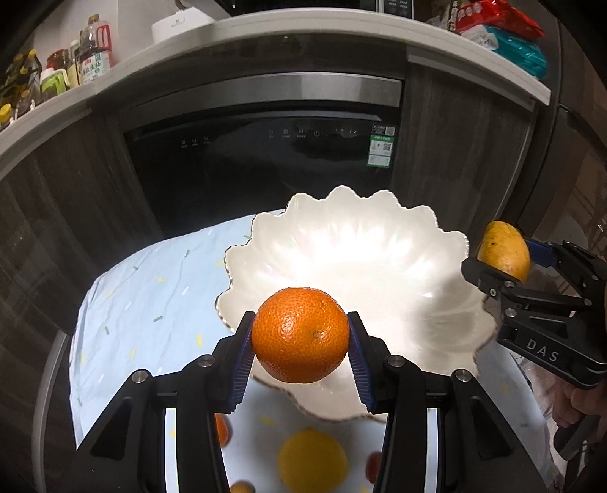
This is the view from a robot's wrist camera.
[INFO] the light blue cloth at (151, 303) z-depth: 26 cm.
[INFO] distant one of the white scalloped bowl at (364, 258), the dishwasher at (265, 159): The dishwasher.
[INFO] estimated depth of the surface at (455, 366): 16 cm.
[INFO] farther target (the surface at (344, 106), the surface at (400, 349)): The surface at (344, 106).
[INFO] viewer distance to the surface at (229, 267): 22 cm.
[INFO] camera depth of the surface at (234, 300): 21 cm.
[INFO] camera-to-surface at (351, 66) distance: 27 cm.
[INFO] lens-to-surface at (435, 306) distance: 24 cm.
